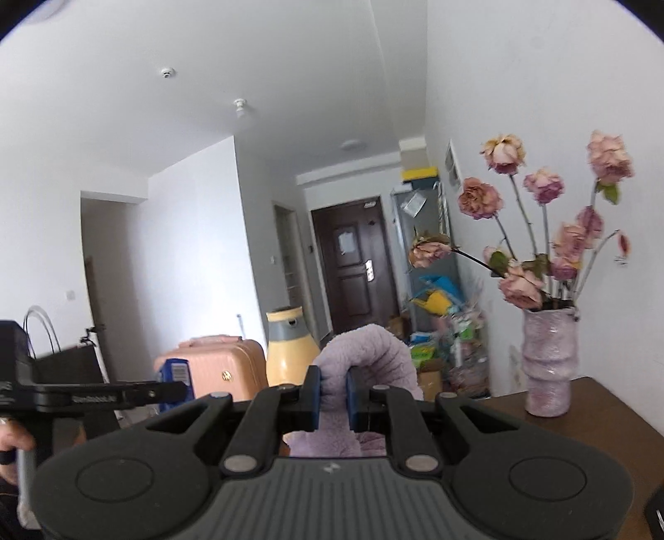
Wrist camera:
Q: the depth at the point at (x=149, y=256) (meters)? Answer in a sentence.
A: The estimated depth of the point at (x=149, y=256) from the camera is 3.26 m.
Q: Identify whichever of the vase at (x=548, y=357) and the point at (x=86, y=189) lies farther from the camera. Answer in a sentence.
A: Given the vase at (x=548, y=357) and the point at (x=86, y=189), the farther one from the lens is the point at (x=86, y=189).
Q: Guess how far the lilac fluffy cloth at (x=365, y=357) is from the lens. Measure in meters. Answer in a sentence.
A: From the viewpoint of this photo, the lilac fluffy cloth at (x=365, y=357) is 0.14 m away.
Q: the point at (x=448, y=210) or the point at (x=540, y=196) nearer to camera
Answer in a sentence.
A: Between the point at (x=448, y=210) and the point at (x=540, y=196), the lens is nearest to the point at (x=540, y=196).
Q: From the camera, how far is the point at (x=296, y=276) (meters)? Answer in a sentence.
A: The distance between the lens and the point at (x=296, y=276) is 4.37 m.
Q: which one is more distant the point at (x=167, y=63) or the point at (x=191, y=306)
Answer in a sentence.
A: In this photo, of the point at (x=167, y=63) and the point at (x=191, y=306), the more distant one is the point at (x=191, y=306).
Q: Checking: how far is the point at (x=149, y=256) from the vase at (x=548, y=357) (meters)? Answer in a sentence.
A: Taking depth into account, the point at (x=149, y=256) and the vase at (x=548, y=357) are 3.89 m apart.
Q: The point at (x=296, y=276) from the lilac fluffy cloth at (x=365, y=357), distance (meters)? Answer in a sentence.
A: Going straight from the point at (x=296, y=276) to the lilac fluffy cloth at (x=365, y=357) covers 4.28 m.
